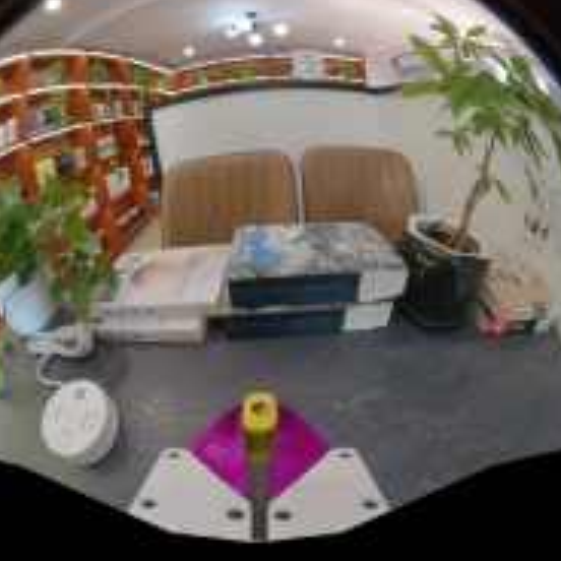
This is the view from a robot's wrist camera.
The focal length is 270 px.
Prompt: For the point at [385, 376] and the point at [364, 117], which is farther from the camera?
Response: point at [364, 117]

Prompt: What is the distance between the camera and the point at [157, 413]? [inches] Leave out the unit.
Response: 9.1

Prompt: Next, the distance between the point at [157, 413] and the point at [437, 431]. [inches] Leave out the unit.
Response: 11.4

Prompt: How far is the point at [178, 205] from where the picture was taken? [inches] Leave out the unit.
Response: 29.6

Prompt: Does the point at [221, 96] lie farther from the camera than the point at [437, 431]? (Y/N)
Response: Y

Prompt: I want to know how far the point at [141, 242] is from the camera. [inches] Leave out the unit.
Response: 96.7

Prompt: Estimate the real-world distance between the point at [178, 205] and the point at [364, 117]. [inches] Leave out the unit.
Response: 39.4

